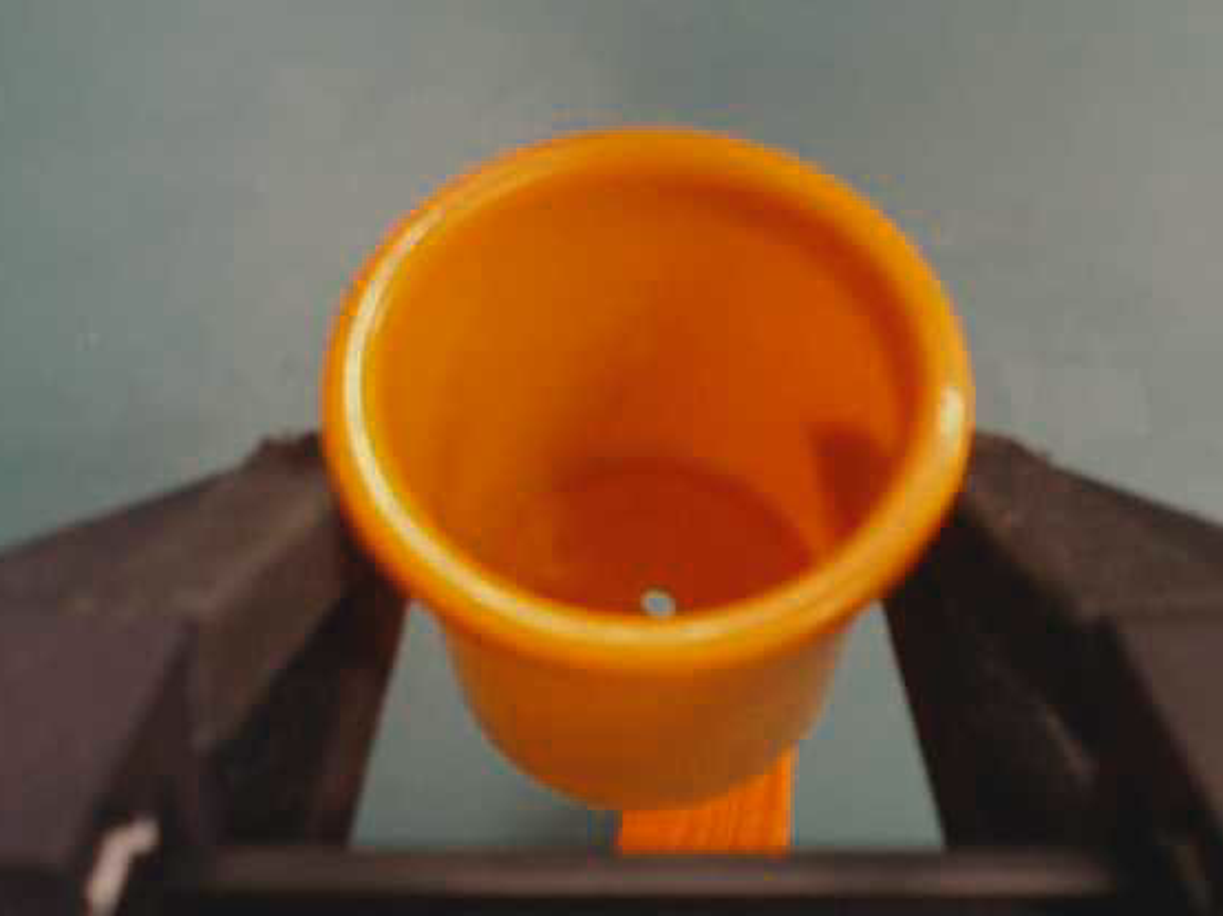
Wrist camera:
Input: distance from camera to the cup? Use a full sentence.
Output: The distance from the camera to the cup is 0.155 meters.
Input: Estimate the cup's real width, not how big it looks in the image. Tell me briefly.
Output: Width-wise, the cup comes in at 0.049 meters.
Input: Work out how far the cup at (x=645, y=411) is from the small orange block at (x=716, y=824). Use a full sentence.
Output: Taking depth into account, the cup and the small orange block are 0.074 meters apart.
